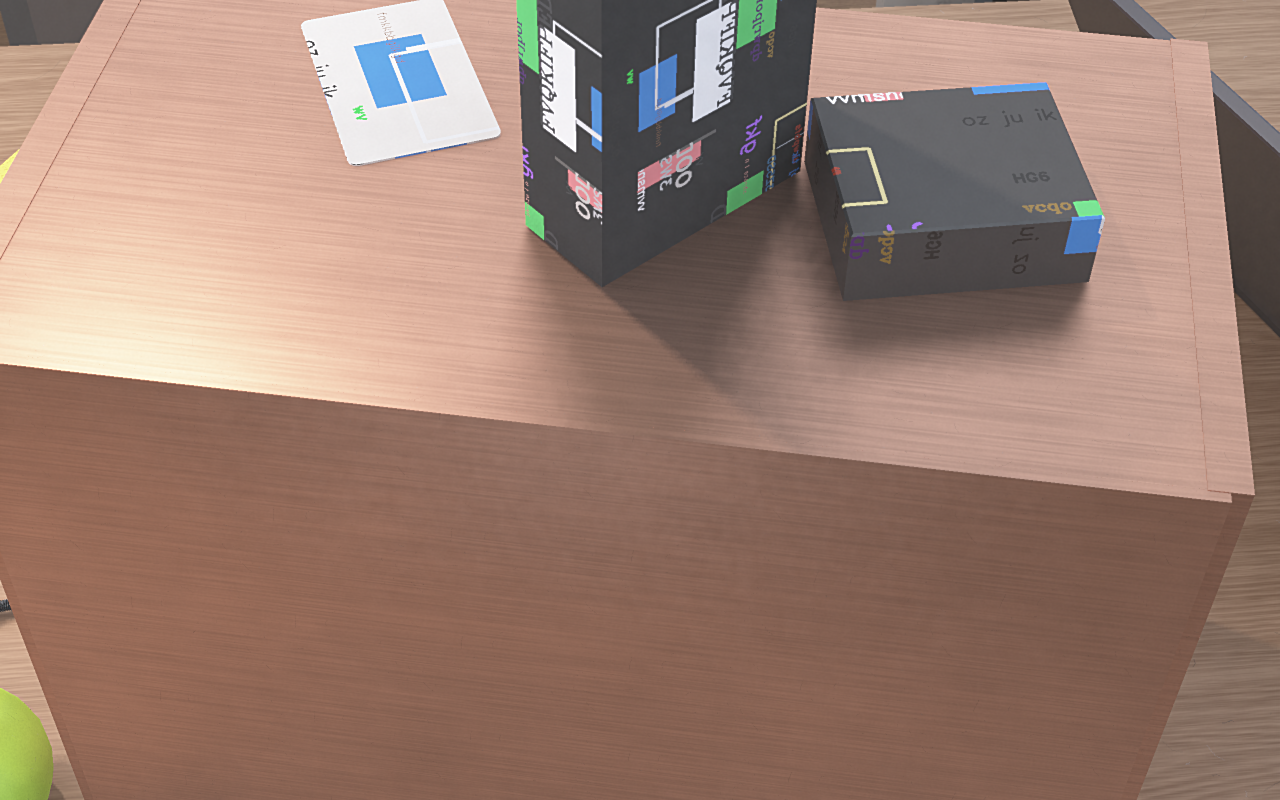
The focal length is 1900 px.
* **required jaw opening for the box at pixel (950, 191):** 8.7cm
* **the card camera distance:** 67.9cm
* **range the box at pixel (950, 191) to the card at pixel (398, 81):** 20.6cm
